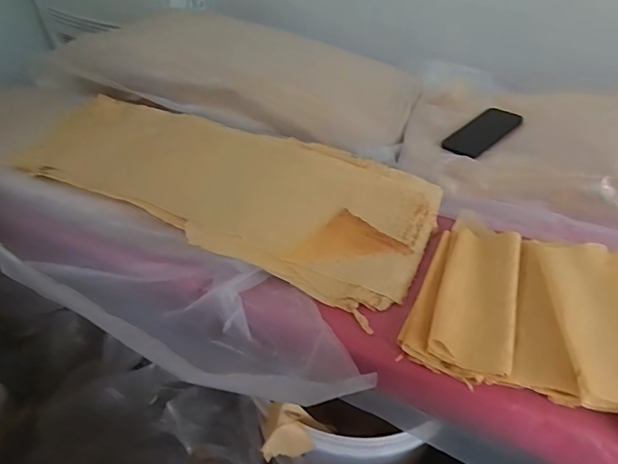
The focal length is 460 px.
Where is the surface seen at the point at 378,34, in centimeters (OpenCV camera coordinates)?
(29.5, -83.3, 198.3)

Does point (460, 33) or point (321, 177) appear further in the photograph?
point (460, 33)

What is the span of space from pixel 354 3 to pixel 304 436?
1689mm

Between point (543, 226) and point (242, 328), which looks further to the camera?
point (543, 226)

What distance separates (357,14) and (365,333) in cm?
162.5

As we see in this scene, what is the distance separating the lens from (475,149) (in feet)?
2.85

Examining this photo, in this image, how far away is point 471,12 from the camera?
1877 mm

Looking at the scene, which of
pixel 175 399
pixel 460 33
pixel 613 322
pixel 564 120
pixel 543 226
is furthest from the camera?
pixel 460 33

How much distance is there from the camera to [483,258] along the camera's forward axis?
726 millimetres

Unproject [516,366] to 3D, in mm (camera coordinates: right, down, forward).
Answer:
(264, 171, 597)

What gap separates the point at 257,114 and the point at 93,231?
396mm

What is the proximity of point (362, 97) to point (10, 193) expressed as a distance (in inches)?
27.66

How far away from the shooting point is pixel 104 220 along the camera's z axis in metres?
0.86

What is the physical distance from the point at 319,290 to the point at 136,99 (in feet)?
2.21

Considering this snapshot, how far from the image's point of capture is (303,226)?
78.3cm

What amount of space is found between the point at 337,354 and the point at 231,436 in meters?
0.71

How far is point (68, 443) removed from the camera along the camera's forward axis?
42.05 inches

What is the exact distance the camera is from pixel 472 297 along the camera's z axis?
0.67 metres

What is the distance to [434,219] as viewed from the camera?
81.9 cm

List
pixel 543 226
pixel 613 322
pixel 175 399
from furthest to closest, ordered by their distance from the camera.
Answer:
1. pixel 175 399
2. pixel 543 226
3. pixel 613 322

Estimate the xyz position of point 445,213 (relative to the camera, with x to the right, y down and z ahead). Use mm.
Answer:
(241, -32, 828)

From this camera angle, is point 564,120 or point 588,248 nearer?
point 588,248

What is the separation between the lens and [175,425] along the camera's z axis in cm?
107.2
